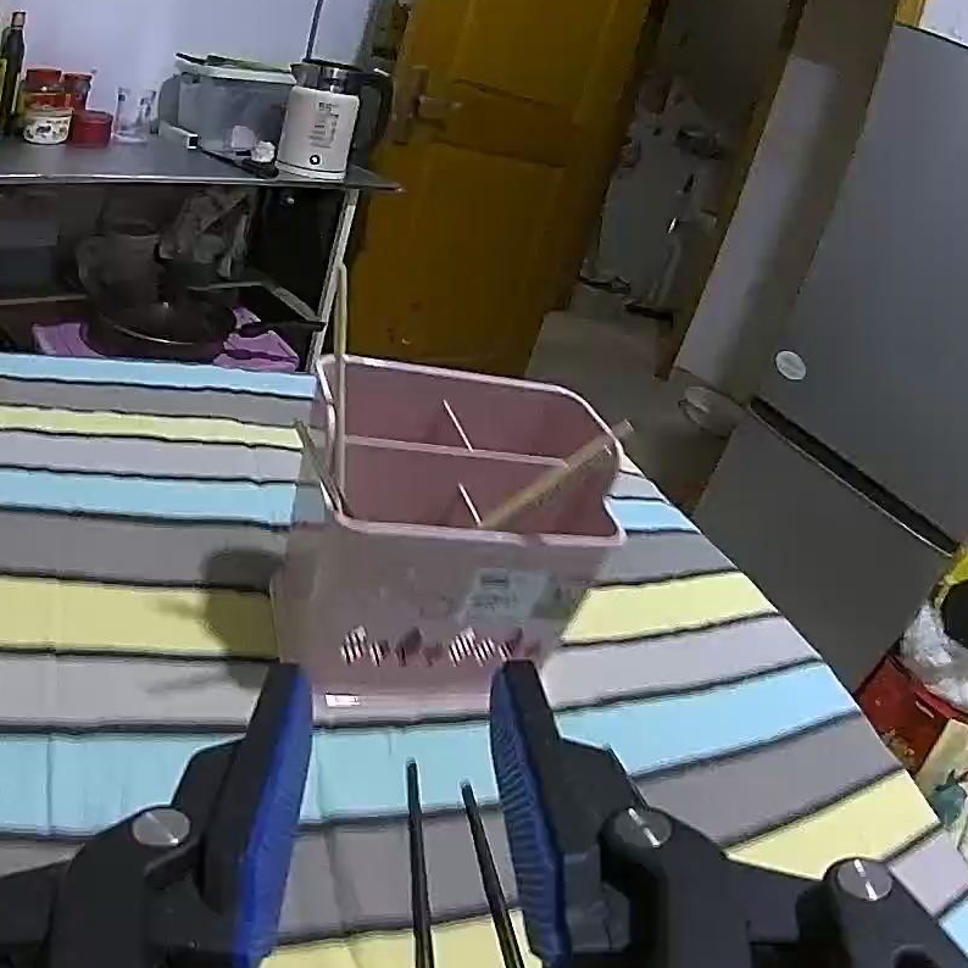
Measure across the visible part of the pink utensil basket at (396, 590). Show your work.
Physical size ≈ 16.7 cm
Edge pixels: (429, 694), (475, 374)
Apparent size = √((475 − 429)² + (694 − 374)²) = 323 px
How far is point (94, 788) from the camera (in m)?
0.281
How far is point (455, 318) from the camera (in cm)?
204.6
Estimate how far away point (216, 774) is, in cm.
9.0
